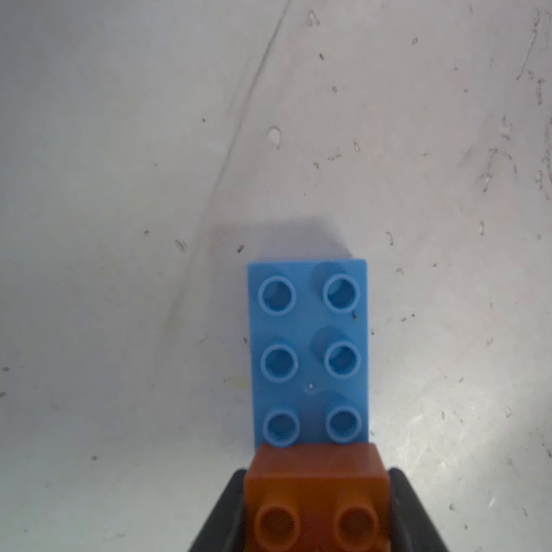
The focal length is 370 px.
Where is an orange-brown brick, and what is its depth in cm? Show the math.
Position in the image: (316, 493)
Edges: (244, 500), (389, 499)
Apparent size = sqrt((389 - 244)^2 + (500 - 499)^2) = 145 px
Physical size: about 3.1 cm
Depth = focal length * physical size / apparent size = 370 * 3.1 / 145 = 7.9 cm
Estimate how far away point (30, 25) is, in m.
0.101
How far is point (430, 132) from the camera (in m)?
0.113
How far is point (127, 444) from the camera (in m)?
0.114
